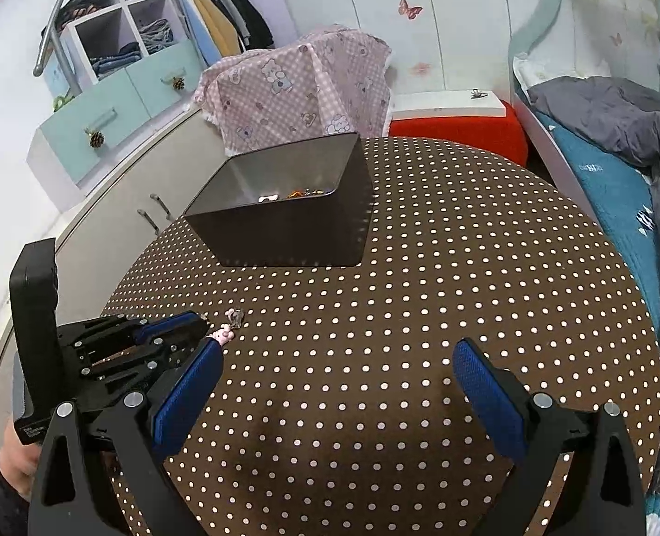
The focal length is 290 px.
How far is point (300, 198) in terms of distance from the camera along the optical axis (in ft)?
0.57

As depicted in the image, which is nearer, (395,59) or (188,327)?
(188,327)

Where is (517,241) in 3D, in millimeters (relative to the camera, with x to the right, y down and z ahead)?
(143, -20, 184)

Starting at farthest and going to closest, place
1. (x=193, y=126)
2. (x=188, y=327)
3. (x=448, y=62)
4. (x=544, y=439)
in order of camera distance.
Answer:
(x=448, y=62)
(x=193, y=126)
(x=188, y=327)
(x=544, y=439)

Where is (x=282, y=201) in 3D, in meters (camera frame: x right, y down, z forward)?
(-0.031, -0.043, 0.181)

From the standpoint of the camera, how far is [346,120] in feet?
2.65

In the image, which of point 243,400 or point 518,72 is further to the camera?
point 518,72

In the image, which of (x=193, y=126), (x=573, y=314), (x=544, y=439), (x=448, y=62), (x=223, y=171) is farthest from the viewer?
(x=448, y=62)

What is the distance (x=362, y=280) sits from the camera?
0.21 metres

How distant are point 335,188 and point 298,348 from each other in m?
0.11

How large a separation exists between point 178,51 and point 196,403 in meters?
1.26

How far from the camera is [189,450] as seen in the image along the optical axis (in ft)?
0.49

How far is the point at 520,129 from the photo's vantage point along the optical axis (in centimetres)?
97.2

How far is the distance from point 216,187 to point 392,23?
143.2 centimetres

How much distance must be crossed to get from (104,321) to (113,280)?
61.0cm

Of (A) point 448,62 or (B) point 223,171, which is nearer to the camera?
(B) point 223,171

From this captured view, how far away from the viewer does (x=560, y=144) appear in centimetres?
67.4

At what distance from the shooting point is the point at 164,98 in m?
0.78

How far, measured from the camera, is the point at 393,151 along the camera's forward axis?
1.001 feet

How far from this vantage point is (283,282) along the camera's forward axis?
228mm

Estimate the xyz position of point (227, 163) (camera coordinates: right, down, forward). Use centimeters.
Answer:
(-10.6, -10.7, 26.8)

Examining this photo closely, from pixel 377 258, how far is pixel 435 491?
16.5 centimetres

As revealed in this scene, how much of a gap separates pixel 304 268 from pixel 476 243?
5.35 inches
